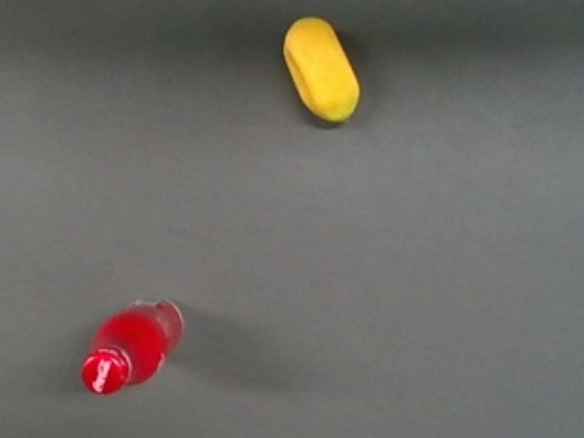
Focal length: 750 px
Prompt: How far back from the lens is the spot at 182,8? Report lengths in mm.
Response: approximately 629 millimeters

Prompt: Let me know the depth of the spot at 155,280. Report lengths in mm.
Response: approximately 632 millimeters

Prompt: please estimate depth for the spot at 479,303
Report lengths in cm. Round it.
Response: approximately 64 centimeters

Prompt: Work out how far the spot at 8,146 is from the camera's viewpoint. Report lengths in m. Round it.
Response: approximately 0.63 meters

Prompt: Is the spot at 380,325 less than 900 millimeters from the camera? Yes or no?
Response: yes

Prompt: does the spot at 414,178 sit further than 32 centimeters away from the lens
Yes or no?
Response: yes

